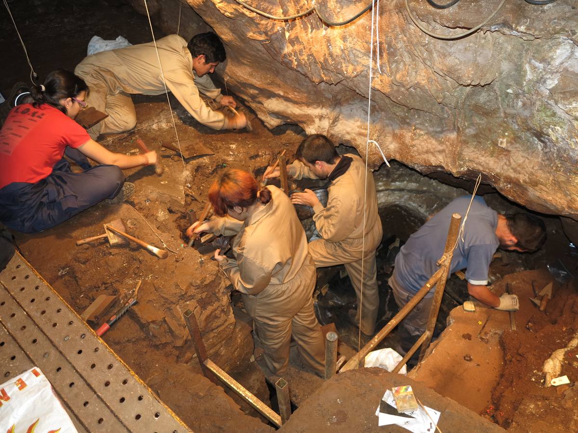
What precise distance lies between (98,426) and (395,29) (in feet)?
11.0

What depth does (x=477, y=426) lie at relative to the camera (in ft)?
7.18

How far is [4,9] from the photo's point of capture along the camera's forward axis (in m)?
6.98

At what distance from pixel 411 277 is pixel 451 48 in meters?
2.07

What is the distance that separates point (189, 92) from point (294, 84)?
3.84ft

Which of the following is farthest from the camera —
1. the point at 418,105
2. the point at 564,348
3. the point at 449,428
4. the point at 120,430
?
the point at 418,105

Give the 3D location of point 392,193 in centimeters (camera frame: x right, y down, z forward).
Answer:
(140, -32, 593)

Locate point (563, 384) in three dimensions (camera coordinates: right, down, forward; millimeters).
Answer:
(1935, 1184, 3078)

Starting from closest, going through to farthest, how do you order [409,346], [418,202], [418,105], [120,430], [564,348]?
1. [120,430]
2. [564,348]
3. [418,105]
4. [409,346]
5. [418,202]

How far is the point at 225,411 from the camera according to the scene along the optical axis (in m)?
2.88

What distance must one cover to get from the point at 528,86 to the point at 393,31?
3.63ft

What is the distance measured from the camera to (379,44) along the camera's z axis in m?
3.75

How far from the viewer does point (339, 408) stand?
2.26 metres

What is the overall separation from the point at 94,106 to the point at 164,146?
0.84m

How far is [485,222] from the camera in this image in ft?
11.8

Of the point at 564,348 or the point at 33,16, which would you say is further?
the point at 33,16

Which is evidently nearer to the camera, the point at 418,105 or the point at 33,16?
the point at 418,105

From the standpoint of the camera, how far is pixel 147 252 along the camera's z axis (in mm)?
3783

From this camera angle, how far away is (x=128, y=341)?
3.35 meters

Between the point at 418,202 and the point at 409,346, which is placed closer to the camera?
the point at 409,346

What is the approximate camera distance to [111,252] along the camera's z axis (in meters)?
3.76

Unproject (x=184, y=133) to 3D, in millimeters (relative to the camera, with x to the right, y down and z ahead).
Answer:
(-1216, -970, 5066)

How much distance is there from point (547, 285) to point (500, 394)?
54.8 inches
